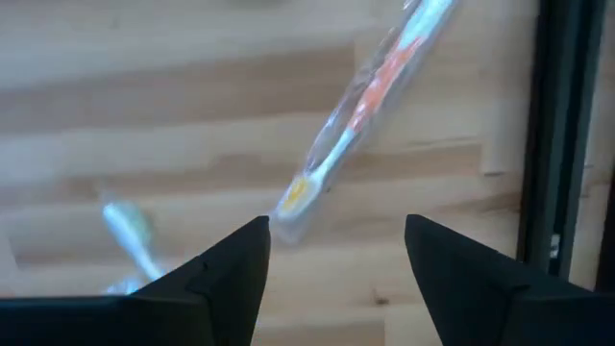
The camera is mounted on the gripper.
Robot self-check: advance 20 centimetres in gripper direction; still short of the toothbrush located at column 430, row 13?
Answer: no
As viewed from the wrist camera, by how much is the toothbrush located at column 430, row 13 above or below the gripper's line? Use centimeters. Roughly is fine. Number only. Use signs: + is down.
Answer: -8
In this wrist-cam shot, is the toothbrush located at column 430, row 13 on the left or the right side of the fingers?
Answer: right
